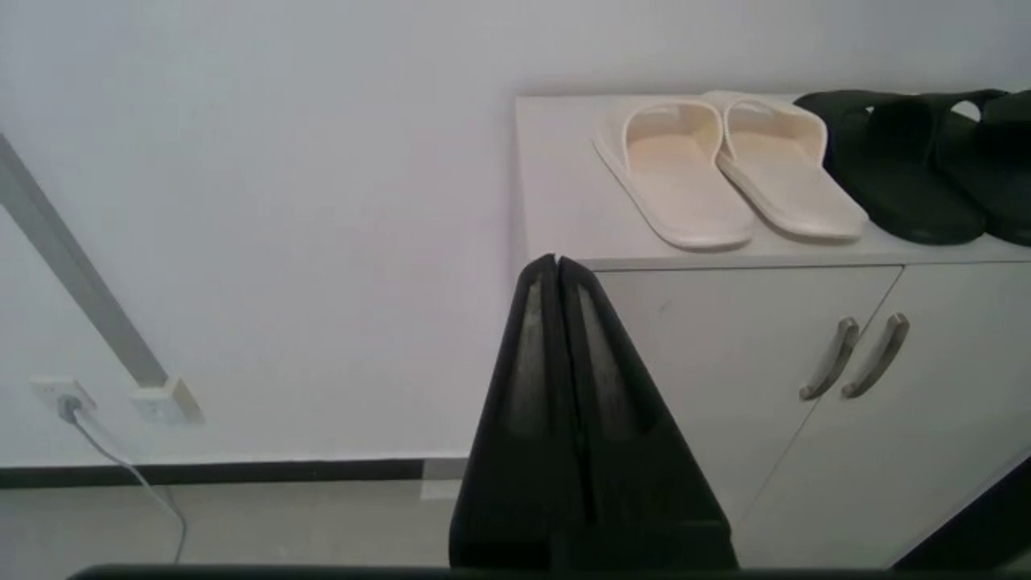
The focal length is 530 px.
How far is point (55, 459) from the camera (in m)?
0.85
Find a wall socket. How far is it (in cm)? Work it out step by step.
Location: (166, 405)
Edge pixels: (141, 414), (191, 398)
Apparent size = √((191 − 141)² + (414 − 398)²) = 52 px
True size ≈ 7.0 cm
Depth = focal length × true size ÷ apparent size = 530 × 7.0 ÷ 52 = 71.3 cm
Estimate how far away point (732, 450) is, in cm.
45.2
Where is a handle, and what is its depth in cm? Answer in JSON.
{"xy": [840, 353], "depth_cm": 36.2}
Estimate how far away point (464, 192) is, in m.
0.56
